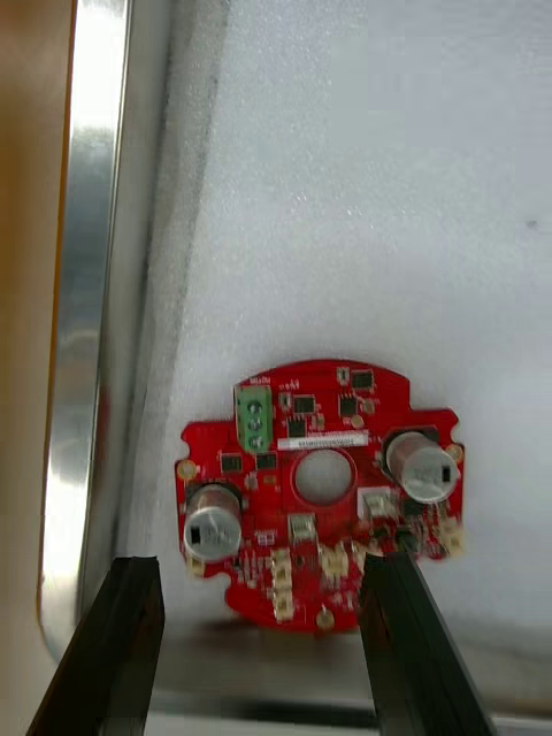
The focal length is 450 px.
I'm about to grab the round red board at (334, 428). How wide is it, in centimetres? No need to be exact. About 9 centimetres across.
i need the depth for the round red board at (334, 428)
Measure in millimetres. Around 138 millimetres.
